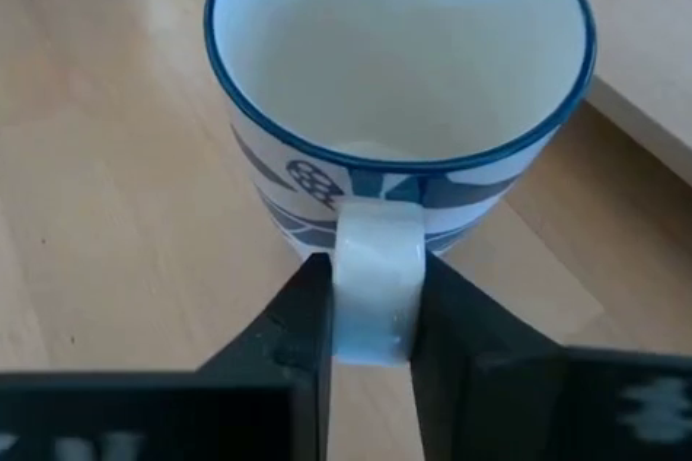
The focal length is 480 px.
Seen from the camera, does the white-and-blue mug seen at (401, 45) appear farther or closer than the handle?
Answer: Farther
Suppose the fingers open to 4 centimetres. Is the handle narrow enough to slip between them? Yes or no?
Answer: Yes
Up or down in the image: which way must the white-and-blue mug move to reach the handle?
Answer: Down
